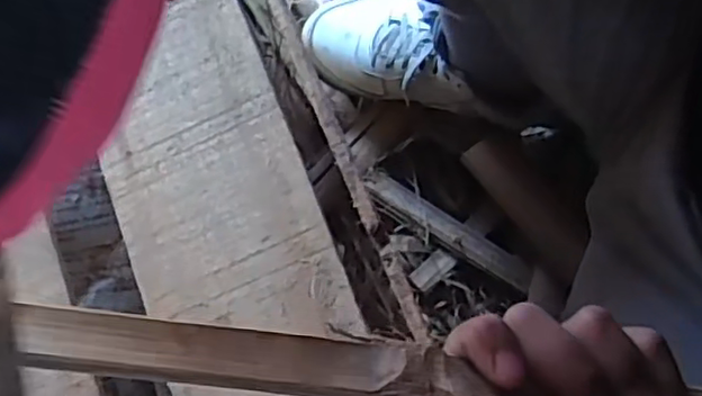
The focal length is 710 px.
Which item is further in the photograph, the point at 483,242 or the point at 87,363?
the point at 483,242

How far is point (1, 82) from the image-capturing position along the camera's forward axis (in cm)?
16.8

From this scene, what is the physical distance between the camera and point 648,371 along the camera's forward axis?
271 millimetres

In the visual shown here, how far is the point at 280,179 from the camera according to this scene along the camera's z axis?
12.97 inches

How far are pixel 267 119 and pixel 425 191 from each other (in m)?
0.398

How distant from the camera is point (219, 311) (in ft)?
1.052

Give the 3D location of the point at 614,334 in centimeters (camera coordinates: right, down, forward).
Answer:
(10.1, 5.2, 27.2)

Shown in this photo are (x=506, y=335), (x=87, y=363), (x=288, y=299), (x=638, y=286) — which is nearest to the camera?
(x=87, y=363)

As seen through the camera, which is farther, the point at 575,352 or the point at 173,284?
the point at 173,284

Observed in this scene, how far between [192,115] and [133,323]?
5.17 inches

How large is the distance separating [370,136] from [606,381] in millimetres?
456

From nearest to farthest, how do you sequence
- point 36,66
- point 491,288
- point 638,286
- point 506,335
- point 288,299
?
point 36,66, point 506,335, point 288,299, point 638,286, point 491,288

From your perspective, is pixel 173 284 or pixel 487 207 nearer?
pixel 173 284

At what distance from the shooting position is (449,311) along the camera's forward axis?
0.679 m

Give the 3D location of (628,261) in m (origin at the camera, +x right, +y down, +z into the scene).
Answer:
(0.190, 0.043, 0.486)

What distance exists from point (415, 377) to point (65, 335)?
0.392ft

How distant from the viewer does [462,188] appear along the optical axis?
0.705 m

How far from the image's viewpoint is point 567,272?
61.2cm

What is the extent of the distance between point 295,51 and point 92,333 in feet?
0.573

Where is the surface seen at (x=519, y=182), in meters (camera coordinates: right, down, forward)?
(0.147, -0.013, 0.622)

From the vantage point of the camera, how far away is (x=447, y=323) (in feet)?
2.219

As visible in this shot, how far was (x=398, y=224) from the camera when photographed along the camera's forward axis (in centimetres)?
68.1

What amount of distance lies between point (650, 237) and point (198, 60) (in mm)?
314
